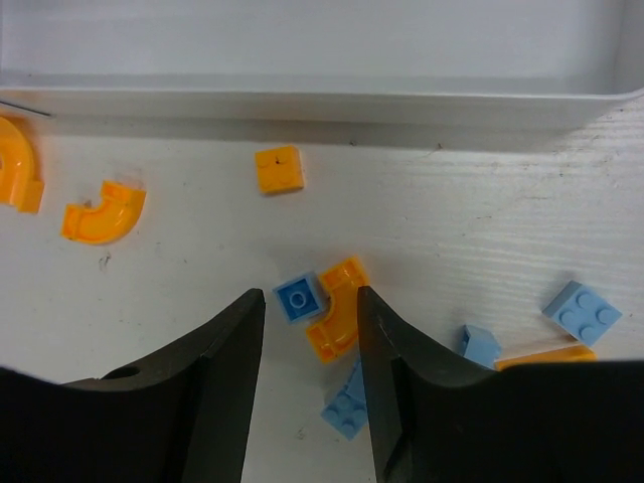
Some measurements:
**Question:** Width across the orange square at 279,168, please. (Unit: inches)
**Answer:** The orange square at 279,168: about 0.7 in.

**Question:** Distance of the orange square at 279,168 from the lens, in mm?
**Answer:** 155 mm from the camera.

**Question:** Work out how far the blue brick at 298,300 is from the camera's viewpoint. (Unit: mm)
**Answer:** Somewhere near 160 mm.

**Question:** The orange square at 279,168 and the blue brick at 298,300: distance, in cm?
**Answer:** Around 5.3 cm, point to point.

